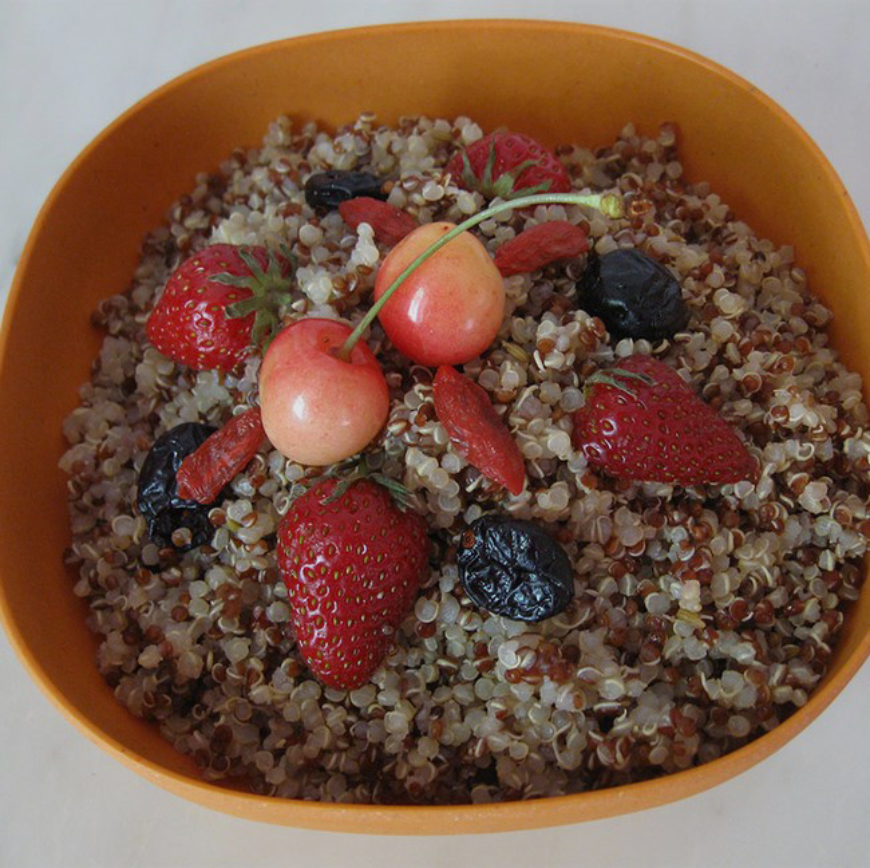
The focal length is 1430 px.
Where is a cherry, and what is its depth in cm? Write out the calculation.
Pixel: (348, 375)
Opposite edges: (268, 437), (616, 196)
Size in pixels = √((616 - 268)² + (437 - 196)²) = 423 px
Actual size ≈ 6.7 cm
Distance from the camera = focal length × actual size / size in pixels = 1430 × 6.7 / 423 = 22.7 cm
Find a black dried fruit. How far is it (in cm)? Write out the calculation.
Pixel: (166, 488)
Opposite edges: (170, 544), (177, 425)
Size in pixels = √((177 - 170)² + (544 - 425)²) = 119 px
Actual size ≈ 2.1 cm
Distance from the camera = focal length × actual size / size in pixels = 1430 × 2.1 / 119 = 25.2 cm
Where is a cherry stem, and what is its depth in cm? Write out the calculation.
Pixel: (522, 201)
Opposite edges: (337, 354), (616, 193)
Size in pixels = √((616 - 337)² + (354 - 193)²) = 322 px
Actual size ≈ 4.7 cm
Distance from the camera = focal length × actual size / size in pixels = 1430 × 4.7 / 322 = 20.9 cm
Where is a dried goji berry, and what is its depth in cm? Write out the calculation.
Pixel: (478, 429)
Opposite edges: (438, 369), (521, 490)
Size in pixels = √((521 - 438)² + (490 - 369)²) = 147 px
Actual size ≈ 2.3 cm
Distance from the camera = focal length × actual size / size in pixels = 1430 × 2.3 / 147 = 22.4 cm
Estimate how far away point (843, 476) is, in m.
0.25
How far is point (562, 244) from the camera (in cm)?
24.6
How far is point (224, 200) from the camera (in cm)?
28.8
